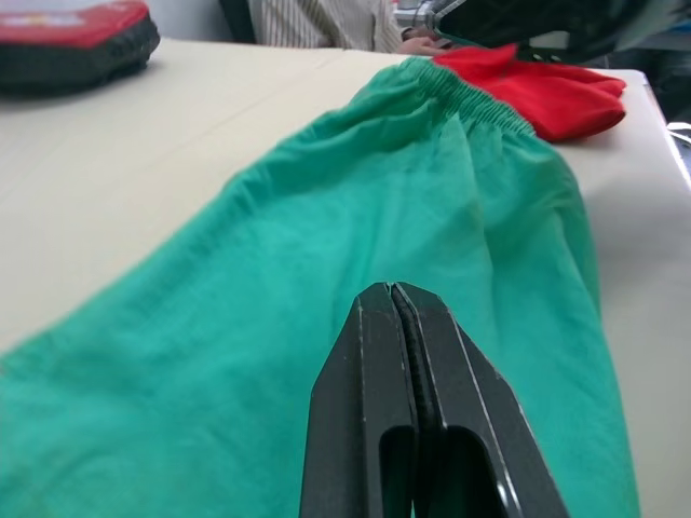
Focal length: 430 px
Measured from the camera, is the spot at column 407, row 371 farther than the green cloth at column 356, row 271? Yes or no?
No
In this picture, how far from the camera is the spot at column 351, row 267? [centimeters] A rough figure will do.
Roughly 20 cm from the viewpoint.
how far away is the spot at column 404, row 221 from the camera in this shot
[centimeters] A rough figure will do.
Close to 22 cm.
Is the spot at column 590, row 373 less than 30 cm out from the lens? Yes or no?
Yes
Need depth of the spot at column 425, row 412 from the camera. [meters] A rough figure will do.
Depth: 0.06 m.
